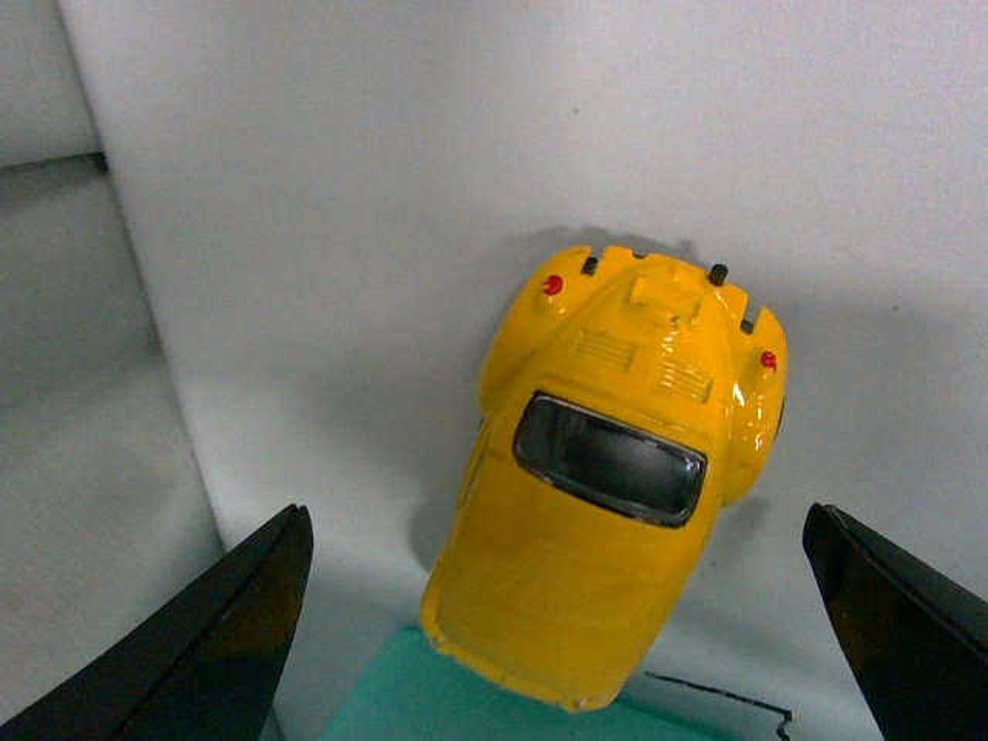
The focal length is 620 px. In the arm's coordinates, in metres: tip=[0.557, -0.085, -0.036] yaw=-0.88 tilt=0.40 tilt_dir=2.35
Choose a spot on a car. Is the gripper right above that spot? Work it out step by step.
Car: pixel (610, 494)
Where the gripper would land: (547, 509)
Error right in the image ≈ 0.011 m
Error up in the image ≈ 0.014 m
Image right, in the arm's axes = (cos(yaw), sin(yaw)) = (cos(-0.88), sin(-0.88)) = (0.637, -0.771)
Image up, in the arm's axes = (-sin(yaw), cos(yaw)) = (0.771, 0.637)
Move = error right × image right + error up × image up = 0.011 × (0.637, -0.771) + 0.014 × (0.771, 0.637) = (0.018, 0.000) m
Goal = tip + move = (0.557, -0.085) + (0.018, 0.000) = (0.575, -0.085) m
Distance to move = √(0.018² + 0.000²) = 0.018 m
Lined up (within 0.02 m)? 0.018 < 0.02, so yes
